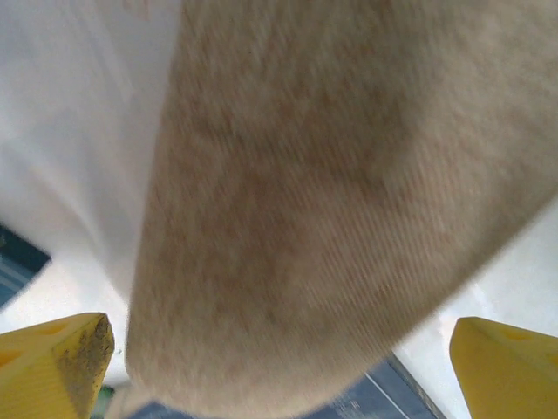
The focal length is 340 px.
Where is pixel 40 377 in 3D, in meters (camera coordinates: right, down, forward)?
(-0.048, 0.034, 0.068)

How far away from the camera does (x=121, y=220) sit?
0.329ft

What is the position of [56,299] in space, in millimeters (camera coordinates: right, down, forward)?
(-81, 33, 124)

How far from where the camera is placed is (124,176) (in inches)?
3.58

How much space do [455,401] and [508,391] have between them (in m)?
0.087

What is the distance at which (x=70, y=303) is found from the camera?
125mm

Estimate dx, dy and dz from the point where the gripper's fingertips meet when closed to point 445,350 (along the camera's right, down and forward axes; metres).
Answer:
(0.060, 0.017, 0.029)

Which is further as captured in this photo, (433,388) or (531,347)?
(433,388)

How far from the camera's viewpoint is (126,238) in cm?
10.4

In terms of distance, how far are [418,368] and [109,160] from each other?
129 millimetres

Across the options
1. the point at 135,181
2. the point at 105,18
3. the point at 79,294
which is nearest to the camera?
the point at 105,18

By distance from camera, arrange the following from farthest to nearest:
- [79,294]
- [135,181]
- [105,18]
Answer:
[79,294] > [135,181] > [105,18]

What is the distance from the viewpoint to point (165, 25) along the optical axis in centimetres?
6.8

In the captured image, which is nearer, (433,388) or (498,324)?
(498,324)

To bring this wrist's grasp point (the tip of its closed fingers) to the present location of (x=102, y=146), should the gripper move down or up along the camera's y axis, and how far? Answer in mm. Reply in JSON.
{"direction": "up", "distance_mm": 50}

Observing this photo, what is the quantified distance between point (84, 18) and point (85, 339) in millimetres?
72

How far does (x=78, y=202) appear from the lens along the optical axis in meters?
0.097

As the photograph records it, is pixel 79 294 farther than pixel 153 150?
Yes

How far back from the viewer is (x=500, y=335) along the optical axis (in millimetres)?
79

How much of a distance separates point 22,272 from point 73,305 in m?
0.025

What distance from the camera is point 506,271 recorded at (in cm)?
10.0

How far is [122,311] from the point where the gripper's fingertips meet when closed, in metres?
0.067

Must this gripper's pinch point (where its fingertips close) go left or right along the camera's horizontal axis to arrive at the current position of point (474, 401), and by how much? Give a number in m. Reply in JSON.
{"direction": "right", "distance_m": 0.048}

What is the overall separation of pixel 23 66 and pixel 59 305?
0.289 feet

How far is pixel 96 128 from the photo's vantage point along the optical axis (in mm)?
83

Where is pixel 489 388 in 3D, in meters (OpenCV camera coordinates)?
(0.049, 0.042, 0.079)
